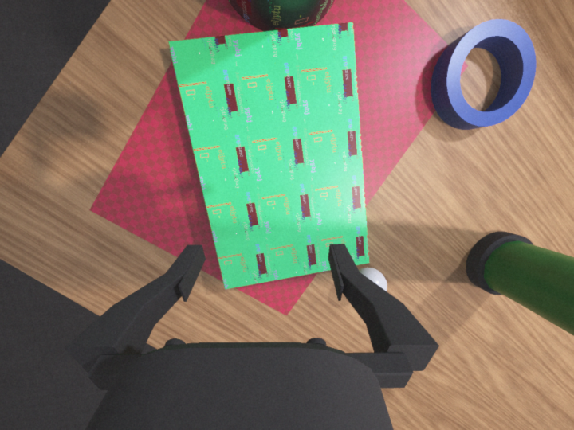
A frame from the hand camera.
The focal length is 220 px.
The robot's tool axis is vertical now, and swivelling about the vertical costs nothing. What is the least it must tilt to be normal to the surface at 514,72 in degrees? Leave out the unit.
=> 90
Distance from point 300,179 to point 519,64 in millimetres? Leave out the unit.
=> 280
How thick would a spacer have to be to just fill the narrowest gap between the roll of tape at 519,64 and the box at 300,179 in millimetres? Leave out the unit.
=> 103
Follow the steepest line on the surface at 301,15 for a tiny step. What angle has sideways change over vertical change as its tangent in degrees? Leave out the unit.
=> 1
